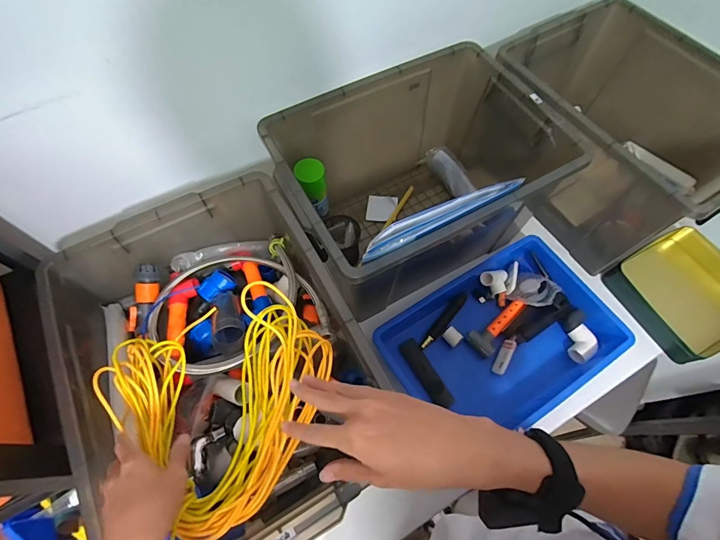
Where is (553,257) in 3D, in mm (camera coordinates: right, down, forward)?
(415, -26, 798)

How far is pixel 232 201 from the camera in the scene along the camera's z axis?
68.2cm

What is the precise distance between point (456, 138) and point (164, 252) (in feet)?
2.34

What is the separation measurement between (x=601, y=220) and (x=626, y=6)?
18.13 inches

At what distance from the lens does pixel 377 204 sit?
941 mm

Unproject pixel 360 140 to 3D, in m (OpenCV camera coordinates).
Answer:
(0.002, -0.286, 0.822)

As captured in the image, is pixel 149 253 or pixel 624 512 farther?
pixel 149 253

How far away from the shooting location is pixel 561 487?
0.30 m

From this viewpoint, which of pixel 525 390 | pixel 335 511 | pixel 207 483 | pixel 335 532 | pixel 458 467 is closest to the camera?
pixel 458 467

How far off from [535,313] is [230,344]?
0.59m

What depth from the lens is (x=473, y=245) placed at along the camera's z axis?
0.85 metres

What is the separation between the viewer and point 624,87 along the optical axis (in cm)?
91.6

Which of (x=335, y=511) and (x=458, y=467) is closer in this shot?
(x=458, y=467)

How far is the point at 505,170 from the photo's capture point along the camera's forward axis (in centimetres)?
87.7

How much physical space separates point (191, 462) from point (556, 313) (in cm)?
70.8

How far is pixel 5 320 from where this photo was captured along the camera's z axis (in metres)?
0.53

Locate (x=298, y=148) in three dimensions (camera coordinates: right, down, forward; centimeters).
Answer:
(-12.1, -24.0, 73.7)

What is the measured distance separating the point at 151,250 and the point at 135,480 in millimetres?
443

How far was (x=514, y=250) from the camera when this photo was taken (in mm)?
834

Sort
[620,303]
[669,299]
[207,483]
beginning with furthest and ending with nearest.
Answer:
[669,299], [620,303], [207,483]

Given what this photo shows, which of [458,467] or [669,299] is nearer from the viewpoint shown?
[458,467]

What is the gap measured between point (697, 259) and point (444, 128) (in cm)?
66.6

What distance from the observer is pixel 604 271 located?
83.9cm
